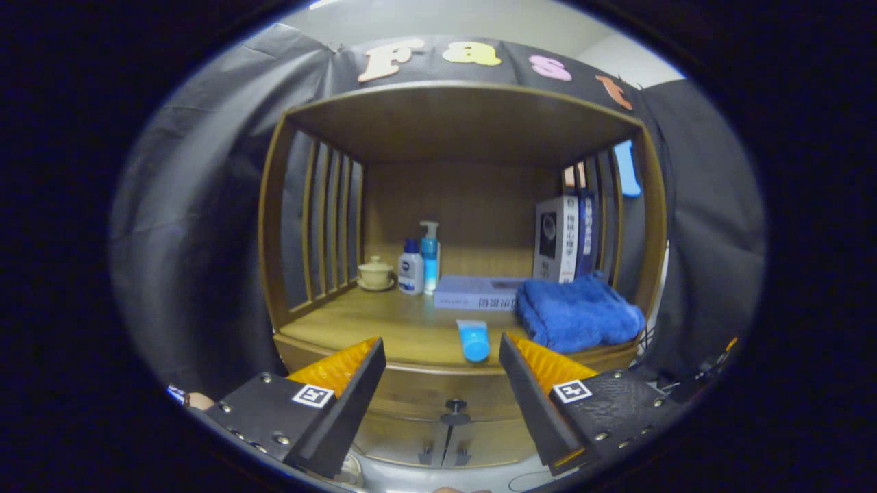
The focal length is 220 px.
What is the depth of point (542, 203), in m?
0.498
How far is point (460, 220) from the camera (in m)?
0.570
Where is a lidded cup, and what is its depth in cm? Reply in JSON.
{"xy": [375, 272], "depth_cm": 49.5}
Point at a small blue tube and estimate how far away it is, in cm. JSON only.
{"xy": [473, 339], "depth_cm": 23.5}
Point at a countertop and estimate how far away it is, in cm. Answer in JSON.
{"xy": [384, 322], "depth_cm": 34.4}
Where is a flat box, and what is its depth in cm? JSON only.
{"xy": [477, 292], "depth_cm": 42.3}
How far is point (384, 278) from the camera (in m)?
0.507
